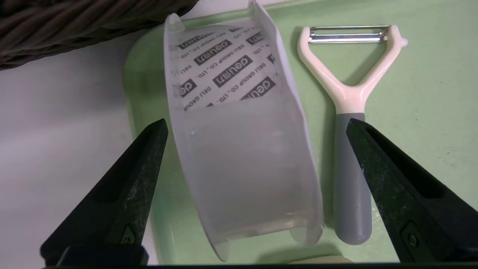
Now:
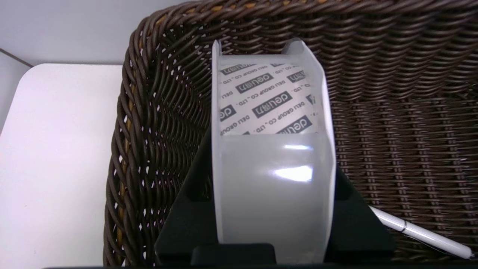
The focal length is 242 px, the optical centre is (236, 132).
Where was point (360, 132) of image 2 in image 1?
out of view
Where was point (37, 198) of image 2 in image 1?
out of view
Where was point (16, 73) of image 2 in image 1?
out of view
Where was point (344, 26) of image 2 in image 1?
out of view
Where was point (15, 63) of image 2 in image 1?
out of view
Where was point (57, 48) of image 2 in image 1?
out of view
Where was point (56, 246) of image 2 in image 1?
out of view
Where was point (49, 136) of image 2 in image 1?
out of view
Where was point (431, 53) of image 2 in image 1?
out of view
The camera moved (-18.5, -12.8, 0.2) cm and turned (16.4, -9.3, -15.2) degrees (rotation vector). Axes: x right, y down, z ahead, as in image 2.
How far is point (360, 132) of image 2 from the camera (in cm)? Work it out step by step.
In image 1: out of view, so can't triangulate
Estimated depth ≈ 21.2 cm
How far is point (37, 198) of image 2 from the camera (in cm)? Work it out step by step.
In image 1: out of view, so can't triangulate
Estimated depth ≈ 24.7 cm
